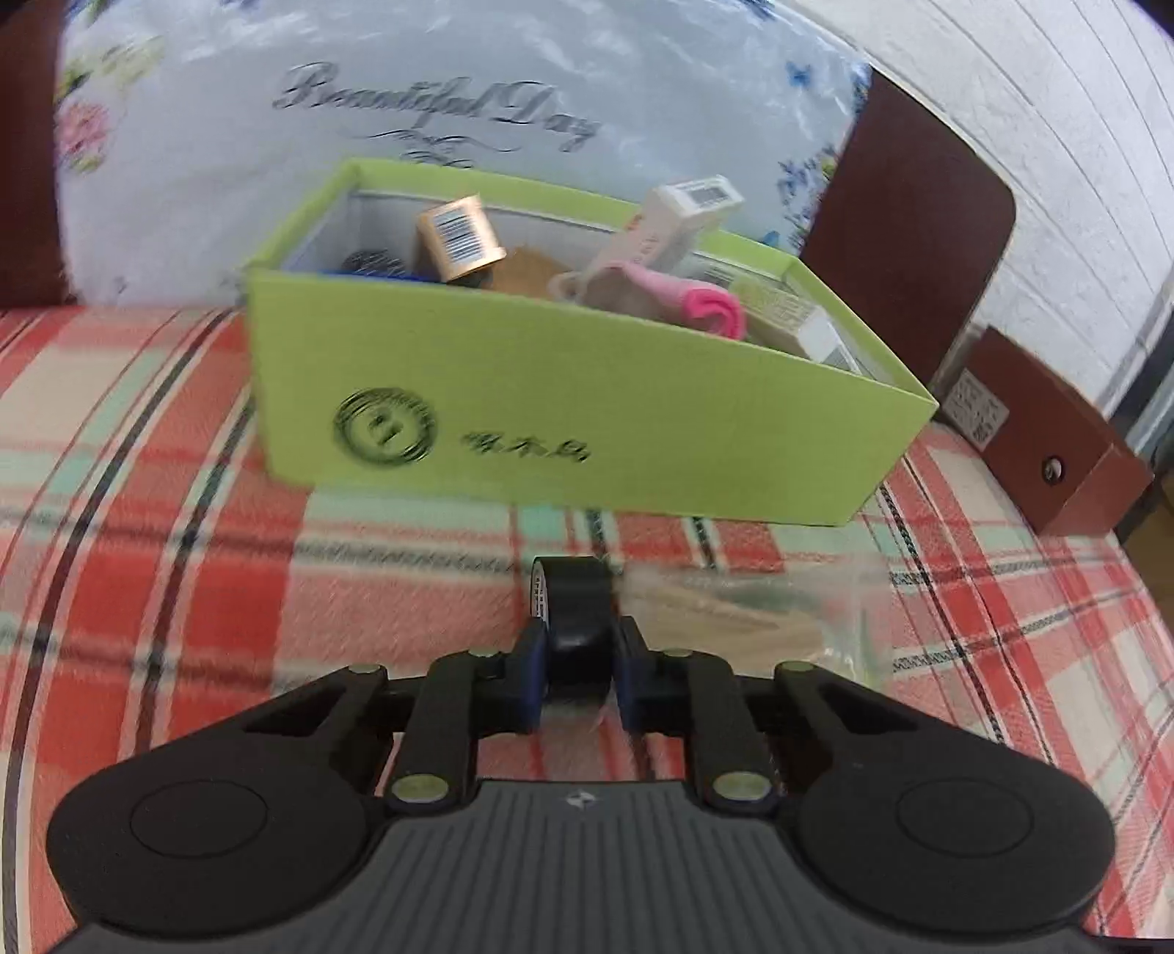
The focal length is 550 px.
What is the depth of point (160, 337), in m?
0.22
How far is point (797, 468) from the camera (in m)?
0.23
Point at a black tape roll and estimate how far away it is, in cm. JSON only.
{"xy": [572, 597], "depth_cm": 15.0}
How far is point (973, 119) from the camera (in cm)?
26.5
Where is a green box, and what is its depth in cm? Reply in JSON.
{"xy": [393, 385], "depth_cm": 16.4}
